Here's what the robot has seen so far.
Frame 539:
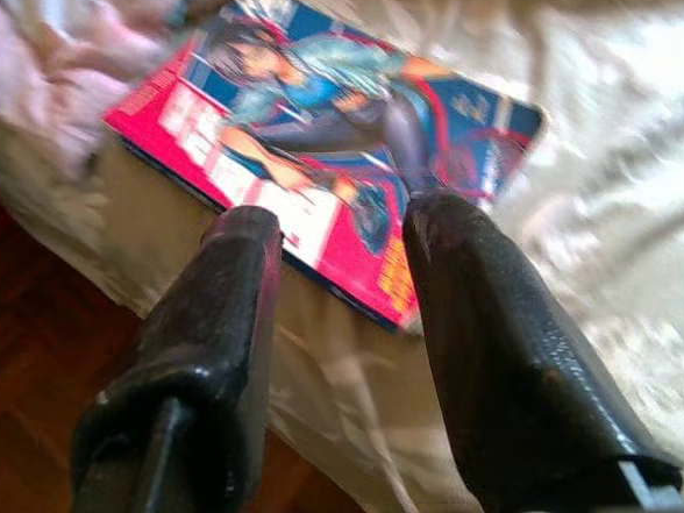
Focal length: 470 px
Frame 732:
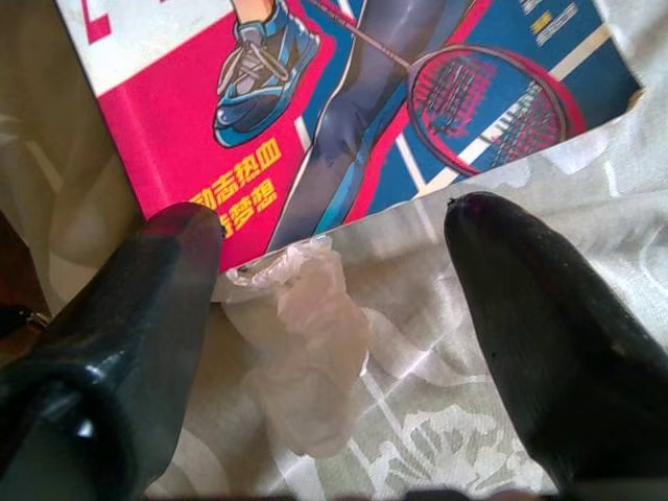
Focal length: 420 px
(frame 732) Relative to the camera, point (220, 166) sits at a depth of 0.108 meters.
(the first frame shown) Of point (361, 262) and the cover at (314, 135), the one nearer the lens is point (361, 262).
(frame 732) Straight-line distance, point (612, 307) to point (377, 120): 0.077 meters.
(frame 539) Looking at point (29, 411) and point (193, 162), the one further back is point (29, 411).
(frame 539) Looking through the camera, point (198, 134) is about 0.257 meters away.
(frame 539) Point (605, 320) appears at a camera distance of 0.226 meters.
